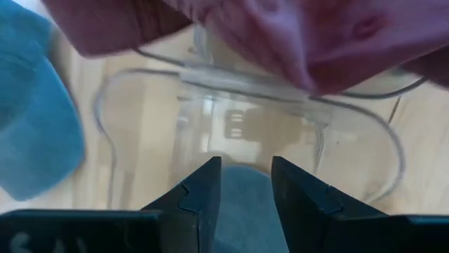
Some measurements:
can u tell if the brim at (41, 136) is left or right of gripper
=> left
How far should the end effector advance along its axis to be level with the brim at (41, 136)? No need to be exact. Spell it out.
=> one hundred fourteen millimetres
